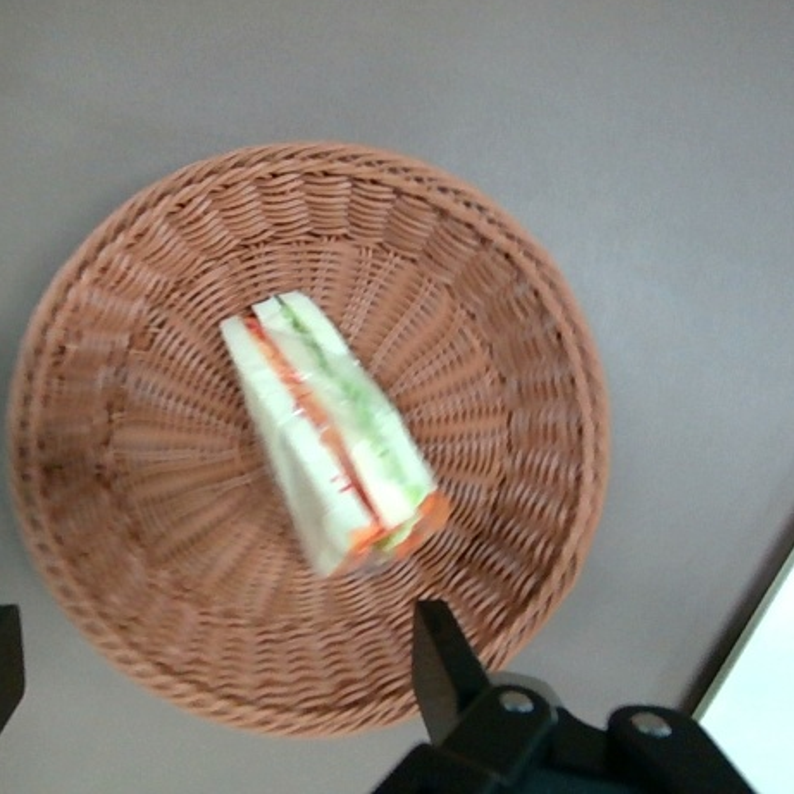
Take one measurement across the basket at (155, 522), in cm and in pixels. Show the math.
True span ~ 28.8 cm
Edges: (45, 578), (569, 294)
Apparent span = sqrt((569 - 45)**2 + (578 - 294)**2) = 596 px
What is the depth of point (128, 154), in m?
0.357
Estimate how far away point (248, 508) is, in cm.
36.6
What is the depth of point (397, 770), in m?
0.083
